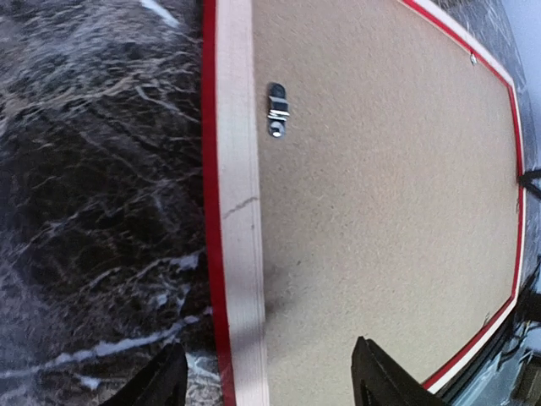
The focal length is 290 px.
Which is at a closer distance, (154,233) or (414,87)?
(154,233)

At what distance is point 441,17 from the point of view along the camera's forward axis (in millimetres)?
200

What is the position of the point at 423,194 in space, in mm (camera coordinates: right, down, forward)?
(106, -7, 171)

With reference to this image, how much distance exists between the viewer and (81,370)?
91 mm

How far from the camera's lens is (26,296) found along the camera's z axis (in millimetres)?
82

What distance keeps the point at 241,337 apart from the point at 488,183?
0.904 ft

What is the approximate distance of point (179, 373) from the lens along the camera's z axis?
0.085m

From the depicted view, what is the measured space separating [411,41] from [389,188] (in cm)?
11.4

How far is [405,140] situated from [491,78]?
24.3 cm

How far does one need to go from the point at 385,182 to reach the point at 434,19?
7.07 inches

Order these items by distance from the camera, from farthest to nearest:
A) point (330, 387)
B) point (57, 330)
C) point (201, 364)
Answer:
point (330, 387), point (201, 364), point (57, 330)

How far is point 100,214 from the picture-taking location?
0.097 meters

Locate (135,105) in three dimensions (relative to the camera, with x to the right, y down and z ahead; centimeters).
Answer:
(-5.0, -3.8, 10.1)

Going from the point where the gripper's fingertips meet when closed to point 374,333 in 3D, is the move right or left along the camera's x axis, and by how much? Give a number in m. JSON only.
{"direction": "right", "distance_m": 0.065}

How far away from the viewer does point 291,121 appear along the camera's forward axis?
0.415 feet

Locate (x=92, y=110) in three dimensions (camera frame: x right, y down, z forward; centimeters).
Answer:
(-6.5, -3.6, 9.3)

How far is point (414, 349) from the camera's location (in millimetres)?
178

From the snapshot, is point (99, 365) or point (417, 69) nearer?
point (99, 365)

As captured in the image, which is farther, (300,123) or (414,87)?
(414,87)

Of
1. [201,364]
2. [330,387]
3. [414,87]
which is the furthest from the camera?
[414,87]

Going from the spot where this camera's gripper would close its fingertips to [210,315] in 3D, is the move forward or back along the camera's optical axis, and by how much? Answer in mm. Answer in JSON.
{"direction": "forward", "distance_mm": 25}

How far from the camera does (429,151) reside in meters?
0.174

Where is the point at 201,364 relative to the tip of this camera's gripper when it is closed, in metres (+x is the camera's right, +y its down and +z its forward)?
(-0.030, 0.019, 0.023)

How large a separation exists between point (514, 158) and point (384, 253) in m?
0.328

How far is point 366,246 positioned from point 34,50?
18.1cm

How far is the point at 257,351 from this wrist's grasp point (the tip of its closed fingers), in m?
0.028

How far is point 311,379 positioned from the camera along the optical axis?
5.22 inches
